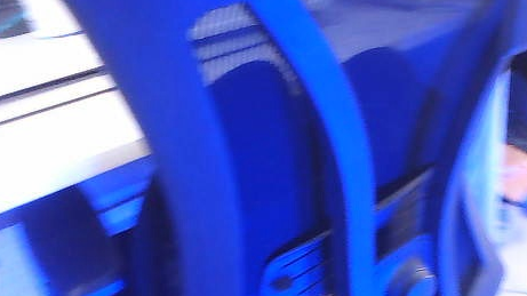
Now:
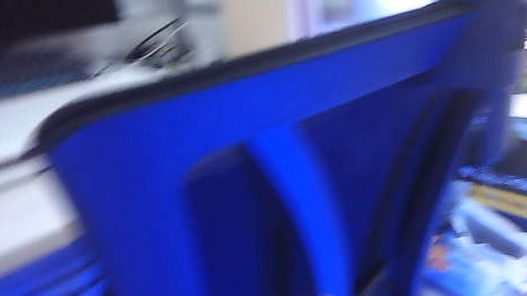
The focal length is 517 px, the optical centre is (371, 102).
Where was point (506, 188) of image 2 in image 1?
out of view
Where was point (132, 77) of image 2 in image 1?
out of view
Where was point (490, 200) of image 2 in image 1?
out of view
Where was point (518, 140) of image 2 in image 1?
out of view
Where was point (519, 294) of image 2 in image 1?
out of view
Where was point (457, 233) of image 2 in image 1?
out of view
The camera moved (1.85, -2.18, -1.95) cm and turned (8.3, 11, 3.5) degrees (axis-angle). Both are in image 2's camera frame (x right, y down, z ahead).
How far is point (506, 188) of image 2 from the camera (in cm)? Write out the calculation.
Match in image 1: out of view, so can't triangulate
Estimated depth ≈ 156.3 cm
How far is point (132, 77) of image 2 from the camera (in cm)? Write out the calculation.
Match in image 1: out of view, so can't triangulate
Estimated depth ≈ 108.8 cm
